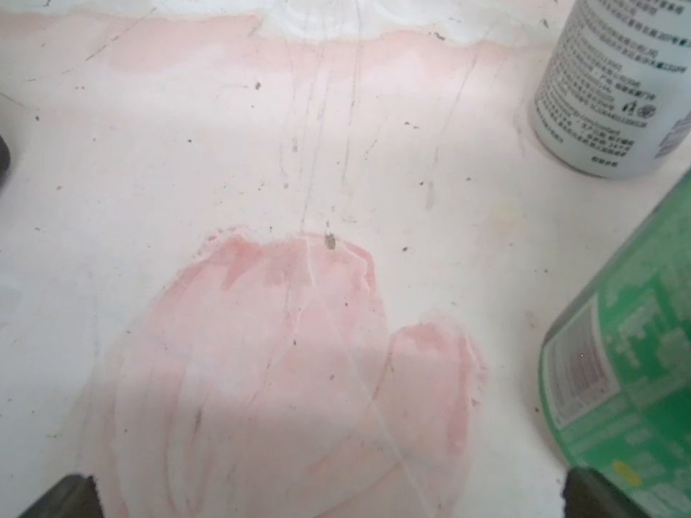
Question: camera to the spot at pixel (x=540, y=102) distance pls
In centimeters, please. Format: JSON
Answer: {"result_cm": 19.9}

Question: Find the distance between the spot at pixel (x=257, y=264) and the camera. In centimeters, please. Format: JSON
Answer: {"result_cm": 17.3}

Question: Which one is closer up, the spot at pixel (x=447, y=164) or the spot at pixel (x=373, y=60)? Format: JSON
Answer: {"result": "spot at pixel (x=447, y=164)"}

Question: I want to know how far the spot at pixel (x=447, y=164) is from the spot at pixel (x=373, y=60). In centimeters, please. Format: JSON
Answer: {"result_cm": 6.8}

Question: Is the spot at pixel (x=640, y=400) less than 20 cm out from the lens? Format: JSON
Answer: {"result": true}

Question: Estimate how far the spot at pixel (x=540, y=102) lies from the spot at pixel (x=556, y=458) in the physical scene. In centimeters, please. Format: JSON
Answer: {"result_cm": 12.7}

Question: camera to the spot at pixel (x=181, y=65) distance pls
In centimeters, please. Format: JSON
Answer: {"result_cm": 22.4}

